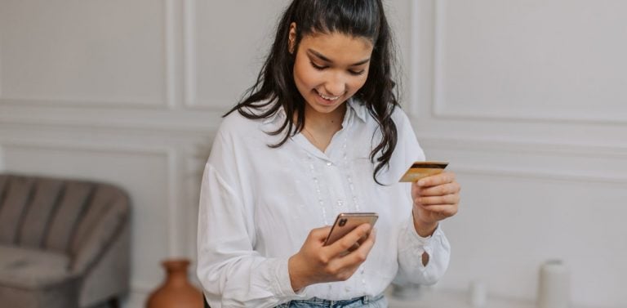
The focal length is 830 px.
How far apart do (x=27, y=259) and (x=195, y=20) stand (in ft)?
4.41

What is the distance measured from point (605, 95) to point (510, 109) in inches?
13.6

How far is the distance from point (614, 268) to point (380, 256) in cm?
174

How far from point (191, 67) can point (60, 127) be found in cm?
88

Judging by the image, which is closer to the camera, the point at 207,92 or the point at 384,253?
the point at 384,253

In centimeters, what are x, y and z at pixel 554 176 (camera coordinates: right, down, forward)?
(91, 9, 312)

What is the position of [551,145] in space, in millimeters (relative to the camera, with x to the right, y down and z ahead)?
(888, -30, 3105)

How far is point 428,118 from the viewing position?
3352mm

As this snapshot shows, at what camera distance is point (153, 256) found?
414 centimetres

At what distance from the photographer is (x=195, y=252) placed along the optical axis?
3.98 metres

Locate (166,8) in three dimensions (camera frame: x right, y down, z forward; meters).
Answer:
(-0.69, -0.68, 3.89)

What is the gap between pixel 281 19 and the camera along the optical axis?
1700 millimetres

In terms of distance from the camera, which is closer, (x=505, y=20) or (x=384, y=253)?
(x=384, y=253)

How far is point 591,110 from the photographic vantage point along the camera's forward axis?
3.04 meters

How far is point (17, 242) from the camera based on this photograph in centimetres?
412

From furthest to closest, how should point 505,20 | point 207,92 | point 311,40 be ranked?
point 207,92 → point 505,20 → point 311,40

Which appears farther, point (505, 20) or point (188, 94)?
point (188, 94)

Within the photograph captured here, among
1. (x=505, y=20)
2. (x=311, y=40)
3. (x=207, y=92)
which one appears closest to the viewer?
(x=311, y=40)

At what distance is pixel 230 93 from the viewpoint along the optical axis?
150 inches

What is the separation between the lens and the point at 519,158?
10.4 ft

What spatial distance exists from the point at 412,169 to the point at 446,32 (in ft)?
6.06

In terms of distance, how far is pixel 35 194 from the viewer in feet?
13.6

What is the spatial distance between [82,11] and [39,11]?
292mm
